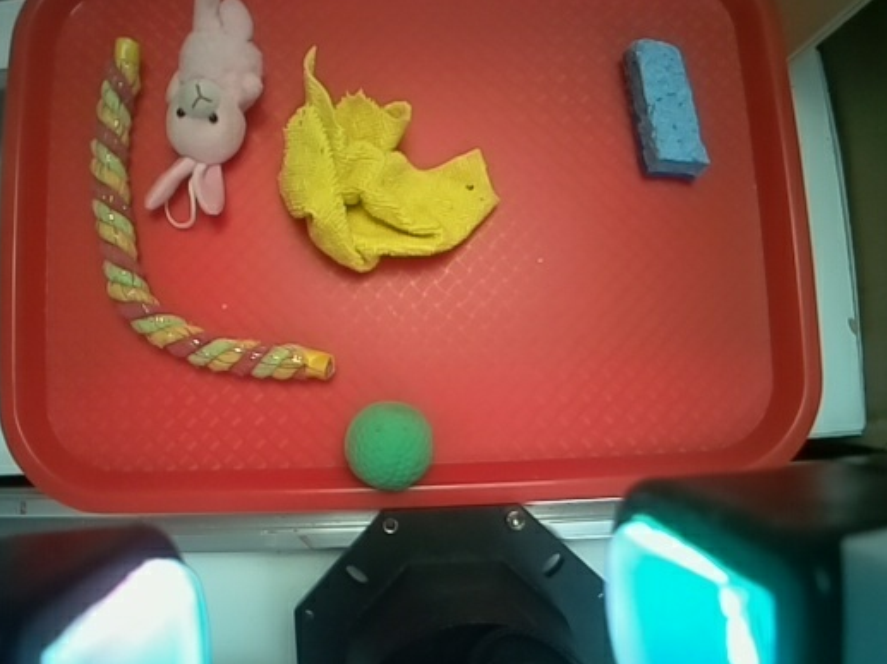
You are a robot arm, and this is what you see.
How long is it, the blue sponge @ (666, 110)? Answer in centimetres.
around 7.3 cm
How wide is the blue sponge @ (666, 110) from the gripper's point of view? Answer in centimetres.
The blue sponge @ (666, 110): about 3.2 cm.
If I'm looking through this camera, how far away is the yellow cloth @ (378, 186)? Answer in centimetres.
Its depth is about 26.2 cm.
